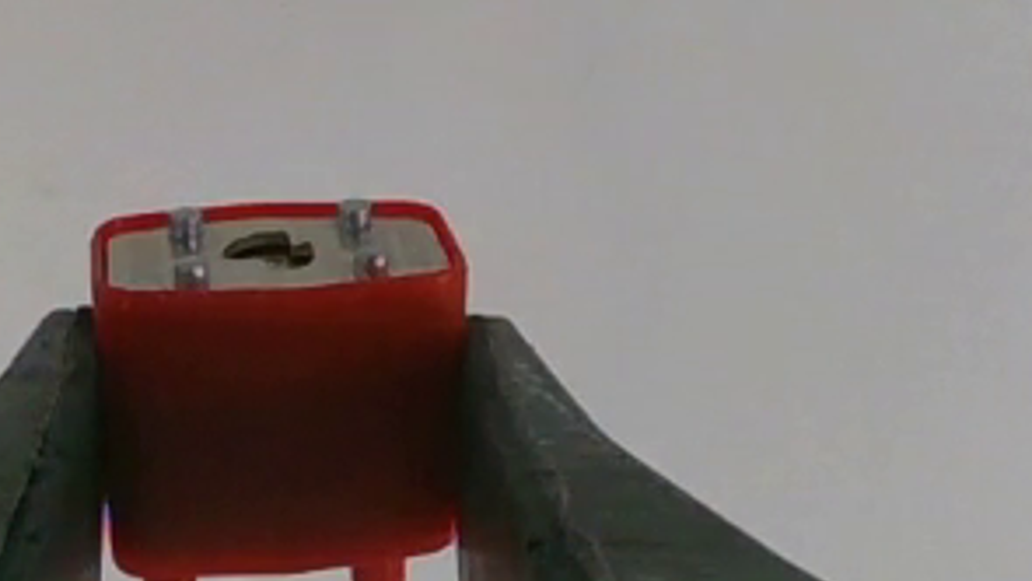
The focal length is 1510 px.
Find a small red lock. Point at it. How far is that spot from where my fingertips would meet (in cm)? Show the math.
Where the fingertips would meet: at (294, 340), depth ~ 14.9 cm
Small red lock: at (281, 323), depth ~ 12.9 cm
Ahead = object depth - fingertip depth = 12.9 - 14.9 = -2.0 cm
Right of the fingertips ~ -0.1 cm
Down from the fingertips ~ -0.4 cm
Total distance = sqrt(ahead**2 + right**2 + down**2) = sqrt((-2.0)**2 + (-0.1)**2 + (-0.4)**2) = 2.0 cm
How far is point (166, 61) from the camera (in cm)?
21.5
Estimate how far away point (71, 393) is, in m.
0.120
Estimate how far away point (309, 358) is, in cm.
13.0
